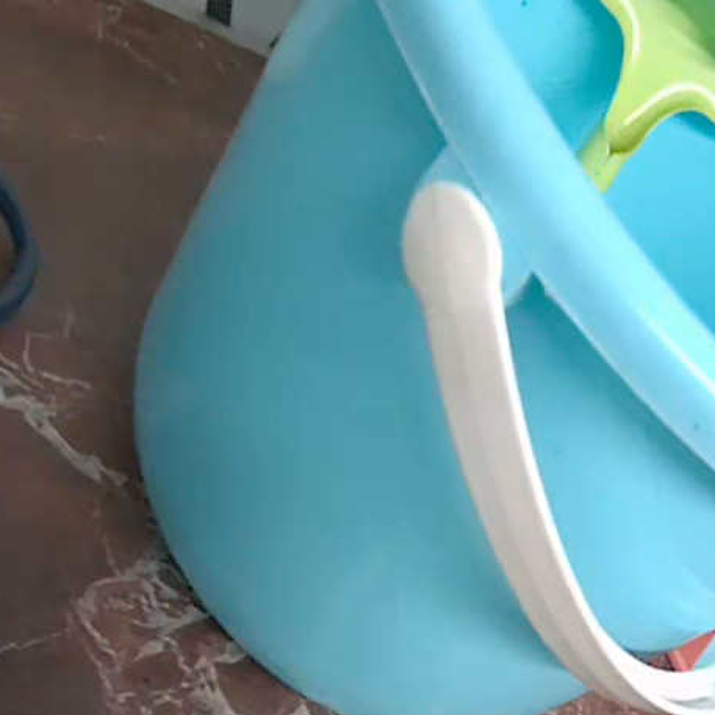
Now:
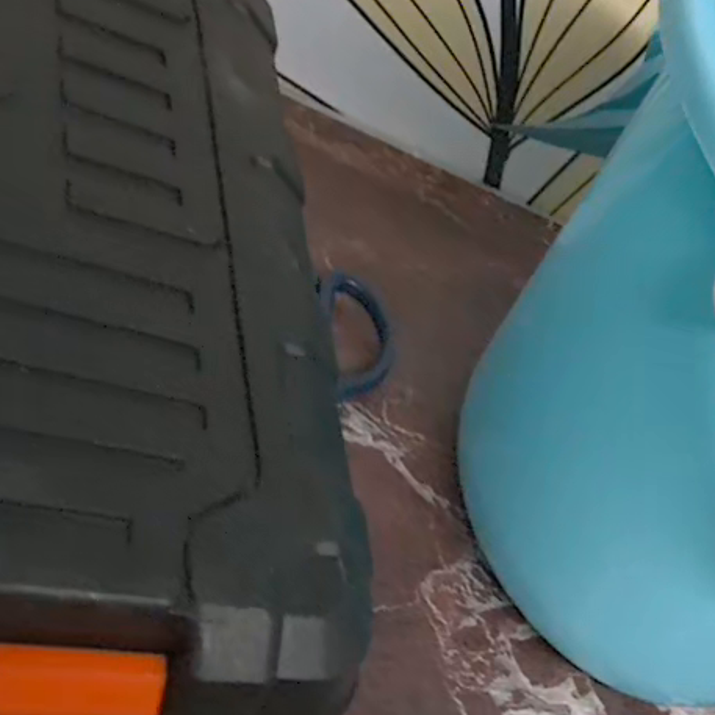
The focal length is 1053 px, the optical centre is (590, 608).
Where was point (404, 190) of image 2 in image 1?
[71, 25]
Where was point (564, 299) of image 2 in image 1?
[235, 213]
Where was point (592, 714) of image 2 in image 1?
out of view
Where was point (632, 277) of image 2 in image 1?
[313, 192]
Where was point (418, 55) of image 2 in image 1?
out of view
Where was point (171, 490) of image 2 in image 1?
out of view
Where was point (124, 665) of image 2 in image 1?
out of view
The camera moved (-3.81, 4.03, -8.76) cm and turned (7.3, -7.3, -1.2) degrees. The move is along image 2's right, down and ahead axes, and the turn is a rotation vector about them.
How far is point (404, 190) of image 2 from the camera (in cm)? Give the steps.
In image 1: (71, 25)
Lens distortion: small, but non-square pixels can throw off triangulation
Estimated depth ≈ 48.1 cm
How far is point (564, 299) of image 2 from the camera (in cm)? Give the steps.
In image 1: (235, 213)
Lens distortion: small, but non-square pixels can throw off triangulation
Estimated depth ≈ 33.9 cm
